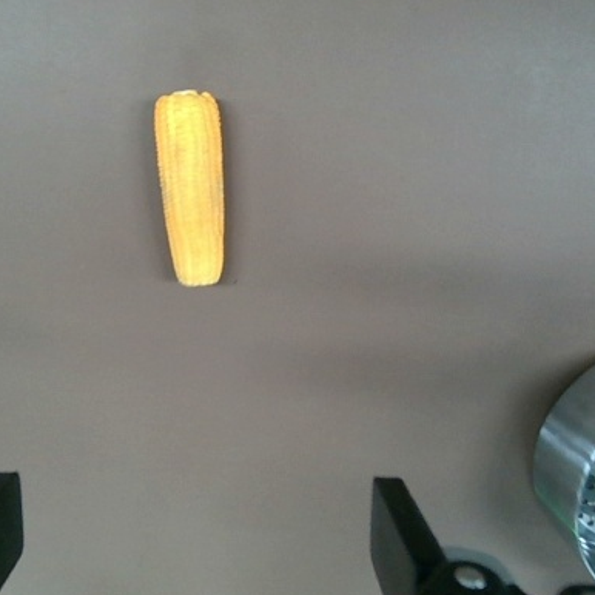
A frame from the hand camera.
- Lateral offset, tool tip to the corn at (187,116)? [inches]
= left 1.0
- How far does the TCP still need to travel forward to reach the level of the corn at (187,116)? [inches] Leave out the unit.
= 11.8
